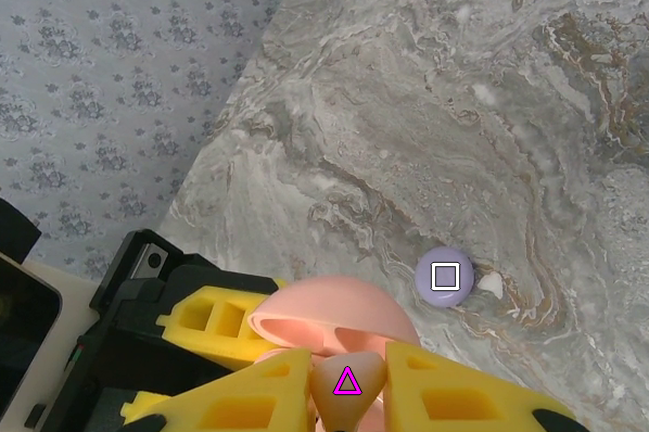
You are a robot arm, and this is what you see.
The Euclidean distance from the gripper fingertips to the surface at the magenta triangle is 1.1 centimeters.
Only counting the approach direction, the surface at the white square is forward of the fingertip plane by 21.0 centimeters.
